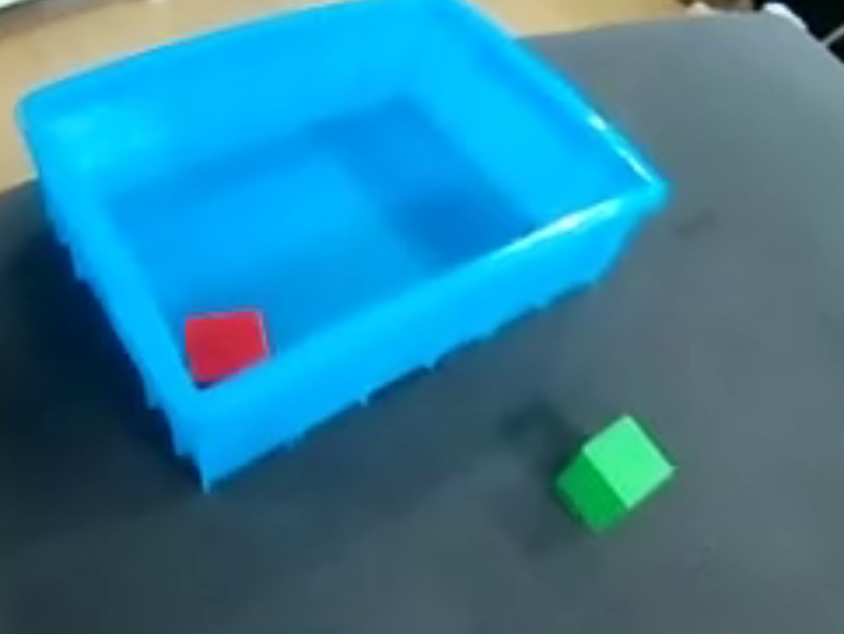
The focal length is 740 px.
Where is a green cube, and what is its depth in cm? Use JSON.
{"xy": [611, 478], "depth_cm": 27.4}
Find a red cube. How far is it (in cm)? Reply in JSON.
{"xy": [225, 341], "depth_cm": 25.3}
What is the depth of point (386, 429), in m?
0.29
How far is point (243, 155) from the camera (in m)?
0.33
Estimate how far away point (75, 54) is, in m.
1.30
